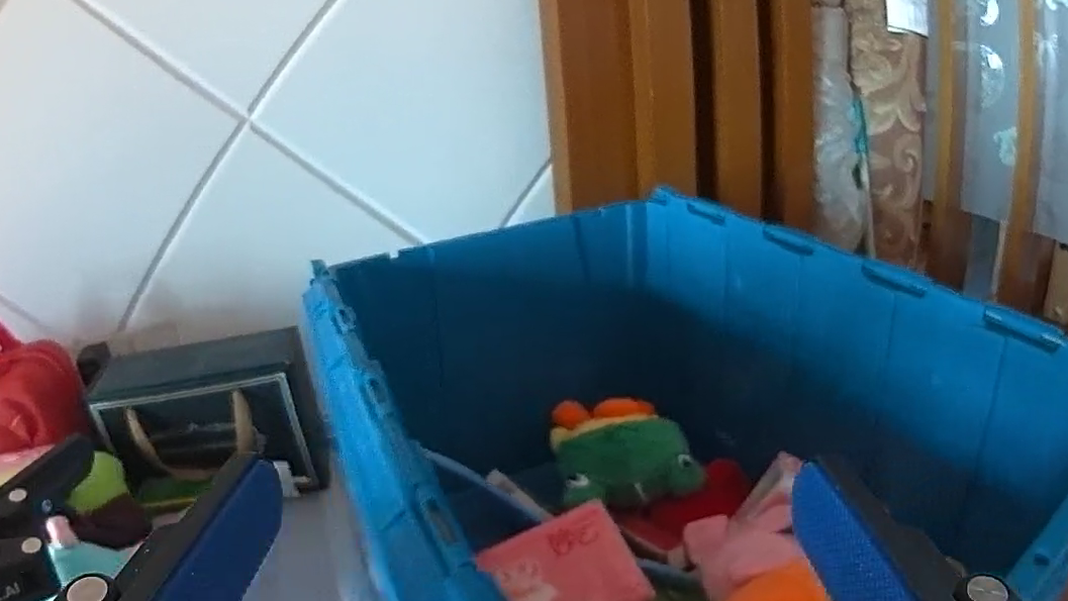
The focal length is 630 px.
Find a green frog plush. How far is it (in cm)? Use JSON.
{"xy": [619, 454], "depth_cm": 53.9}
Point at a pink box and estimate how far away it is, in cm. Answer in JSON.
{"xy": [569, 577], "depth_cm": 39.8}
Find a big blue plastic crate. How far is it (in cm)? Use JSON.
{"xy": [995, 435], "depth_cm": 34.5}
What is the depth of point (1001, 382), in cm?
33.9
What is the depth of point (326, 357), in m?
0.434
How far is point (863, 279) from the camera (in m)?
0.450
